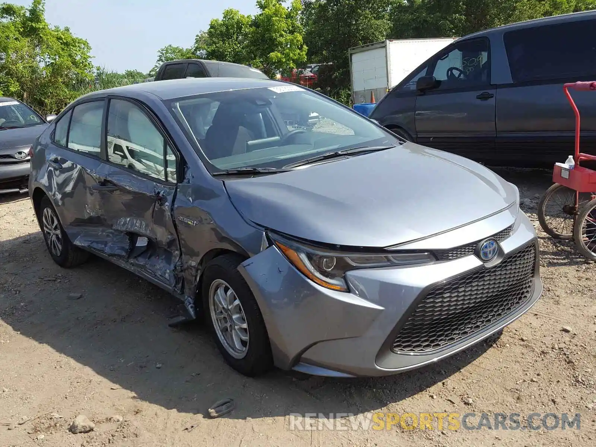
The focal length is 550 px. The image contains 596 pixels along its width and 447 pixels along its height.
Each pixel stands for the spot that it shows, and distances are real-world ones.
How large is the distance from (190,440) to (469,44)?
574 cm

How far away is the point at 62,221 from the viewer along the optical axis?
16.6 feet

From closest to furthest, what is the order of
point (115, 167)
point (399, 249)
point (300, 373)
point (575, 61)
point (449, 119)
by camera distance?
point (399, 249), point (300, 373), point (115, 167), point (575, 61), point (449, 119)

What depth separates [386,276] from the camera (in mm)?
2598

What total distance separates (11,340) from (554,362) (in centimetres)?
367

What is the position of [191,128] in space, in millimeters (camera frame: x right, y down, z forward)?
(-699, -623, 3645)

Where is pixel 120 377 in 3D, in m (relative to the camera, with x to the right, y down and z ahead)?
(-1.08, 0.94, 3.39)

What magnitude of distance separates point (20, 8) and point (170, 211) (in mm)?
24315

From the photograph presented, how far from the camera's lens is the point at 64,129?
17.1ft

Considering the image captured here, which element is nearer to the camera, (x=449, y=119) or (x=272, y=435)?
(x=272, y=435)

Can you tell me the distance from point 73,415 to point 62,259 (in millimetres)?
2667

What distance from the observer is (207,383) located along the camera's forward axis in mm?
3215

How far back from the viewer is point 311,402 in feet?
9.70

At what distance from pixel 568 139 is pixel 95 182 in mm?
4736

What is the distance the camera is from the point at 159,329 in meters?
3.99

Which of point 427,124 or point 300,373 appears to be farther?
point 427,124

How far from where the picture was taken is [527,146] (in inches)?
245

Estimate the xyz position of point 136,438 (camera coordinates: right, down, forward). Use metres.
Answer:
(-0.81, 1.08, 2.79)

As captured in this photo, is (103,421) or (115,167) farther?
(115,167)

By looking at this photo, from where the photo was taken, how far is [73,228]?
192 inches

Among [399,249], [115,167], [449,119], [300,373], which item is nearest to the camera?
[399,249]

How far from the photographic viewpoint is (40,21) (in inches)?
920

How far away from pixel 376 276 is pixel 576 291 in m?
2.09
